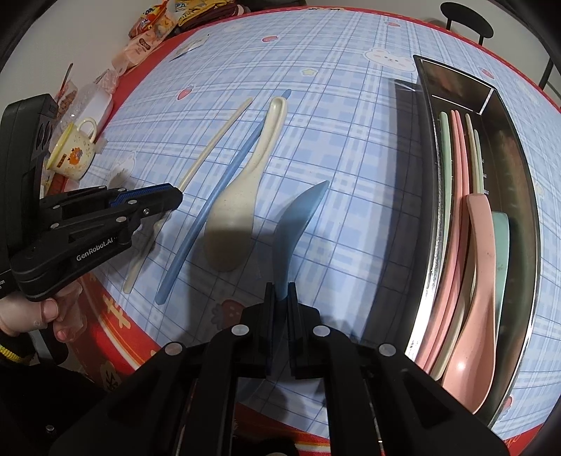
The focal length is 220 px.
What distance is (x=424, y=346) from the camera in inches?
3.63

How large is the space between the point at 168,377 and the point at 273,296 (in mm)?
62

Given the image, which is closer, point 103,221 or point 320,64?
point 103,221

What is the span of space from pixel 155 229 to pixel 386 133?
0.216 metres

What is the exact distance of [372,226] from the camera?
0.423 feet

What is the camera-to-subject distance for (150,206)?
0.138m

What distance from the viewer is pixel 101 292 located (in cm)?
17.8

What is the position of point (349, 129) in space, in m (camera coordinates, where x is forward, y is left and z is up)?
(0.153, -0.056, 0.083)

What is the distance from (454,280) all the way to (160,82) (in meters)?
0.489

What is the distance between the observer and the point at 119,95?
0.353m

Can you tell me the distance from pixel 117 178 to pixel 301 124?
9.49 inches

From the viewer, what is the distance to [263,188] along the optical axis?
0.513 ft

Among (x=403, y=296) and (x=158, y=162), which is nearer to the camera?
(x=403, y=296)

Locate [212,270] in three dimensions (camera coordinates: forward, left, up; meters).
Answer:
(0.148, 0.048, -0.027)

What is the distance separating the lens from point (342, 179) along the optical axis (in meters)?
0.143

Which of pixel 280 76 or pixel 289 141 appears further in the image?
pixel 280 76

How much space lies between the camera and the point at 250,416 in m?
0.111
